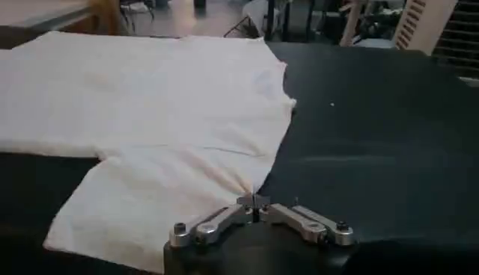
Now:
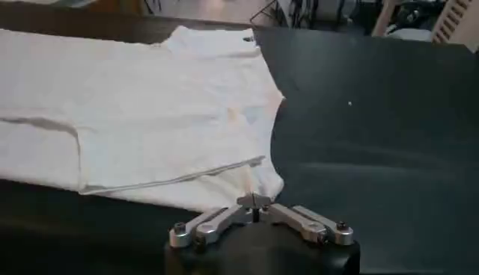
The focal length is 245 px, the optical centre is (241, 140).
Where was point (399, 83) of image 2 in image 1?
[372, 85]
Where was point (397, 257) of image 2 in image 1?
[390, 225]
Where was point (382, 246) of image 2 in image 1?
[377, 218]
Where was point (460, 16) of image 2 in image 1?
[414, 26]
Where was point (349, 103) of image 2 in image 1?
[332, 104]
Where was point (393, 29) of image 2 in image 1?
[358, 39]
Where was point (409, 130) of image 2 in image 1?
[386, 123]
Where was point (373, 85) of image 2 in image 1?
[351, 88]
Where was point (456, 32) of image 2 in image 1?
[413, 40]
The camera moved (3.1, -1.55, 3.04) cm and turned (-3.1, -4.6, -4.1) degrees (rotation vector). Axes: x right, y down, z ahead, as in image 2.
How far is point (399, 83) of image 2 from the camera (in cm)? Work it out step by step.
Match in image 1: (372, 85)
Lens distortion: small
With the camera's turn undone = (372, 85) rotated by (3.1, 4.6, 4.1) degrees = (405, 79)
Disparity in x = 405 - 399 = 6 px, too small to triangulate
Depth by eye: about 42.3 cm
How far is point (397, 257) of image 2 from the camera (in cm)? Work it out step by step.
Match in image 1: (390, 225)
Lens distortion: small
With the camera's turn undone = (390, 225) rotated by (3.1, 4.6, 4.1) degrees = (409, 226)
Disparity in y = 226 - 257 = -31 px
Pixels from centre = 226 - 140 = 86 px
Depth = (focal length * move down - pixels from centre * move ahead) / disparity = (245 * (-1.55) - 86 * 3.04) / (-31) = (-379.75 - 261.44) / (-31) = -641.19 / (-31) = 20.7 cm
